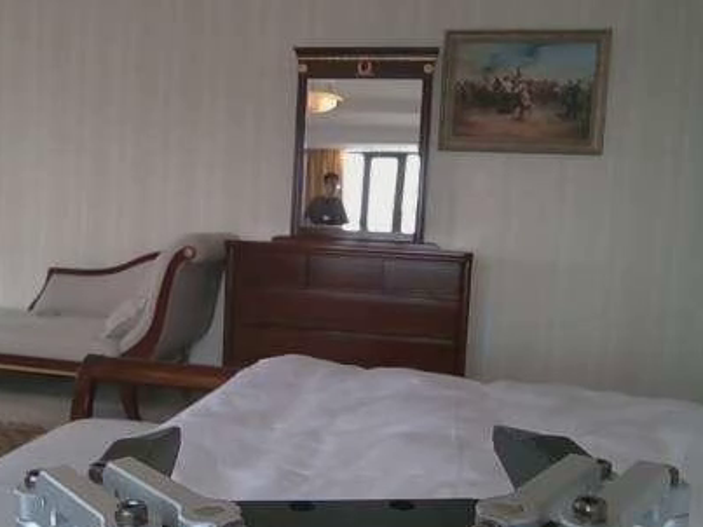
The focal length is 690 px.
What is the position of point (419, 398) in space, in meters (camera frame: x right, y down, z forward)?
(0.135, 0.274, 1.396)

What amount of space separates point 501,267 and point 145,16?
2332 mm

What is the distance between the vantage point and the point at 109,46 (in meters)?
3.73

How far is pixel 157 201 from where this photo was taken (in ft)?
12.30

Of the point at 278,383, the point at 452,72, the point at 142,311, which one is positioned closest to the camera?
the point at 278,383

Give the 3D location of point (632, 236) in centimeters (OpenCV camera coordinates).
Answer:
(137.3, -13.1, 348.3)

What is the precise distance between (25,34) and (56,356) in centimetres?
194.0

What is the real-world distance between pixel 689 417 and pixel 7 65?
12.603 ft

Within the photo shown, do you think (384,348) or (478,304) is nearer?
(384,348)

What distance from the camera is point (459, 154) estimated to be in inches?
140.09

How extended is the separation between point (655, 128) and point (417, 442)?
2.86 meters

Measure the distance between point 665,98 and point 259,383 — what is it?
2838mm

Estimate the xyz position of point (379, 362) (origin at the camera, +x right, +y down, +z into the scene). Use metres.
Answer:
(0.123, 0.456, 3.182)

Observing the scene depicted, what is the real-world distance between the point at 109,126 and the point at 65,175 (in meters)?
0.38

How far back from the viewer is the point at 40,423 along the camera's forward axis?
9.680ft

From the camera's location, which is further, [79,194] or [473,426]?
[79,194]

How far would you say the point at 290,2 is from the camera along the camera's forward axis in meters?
3.61

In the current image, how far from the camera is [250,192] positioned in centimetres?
368.6

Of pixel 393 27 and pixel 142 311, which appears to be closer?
pixel 142 311

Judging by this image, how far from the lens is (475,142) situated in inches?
139.47

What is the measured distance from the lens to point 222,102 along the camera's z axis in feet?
12.07

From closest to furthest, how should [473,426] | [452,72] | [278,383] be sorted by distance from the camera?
1. [473,426]
2. [278,383]
3. [452,72]

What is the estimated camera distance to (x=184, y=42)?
368.6cm
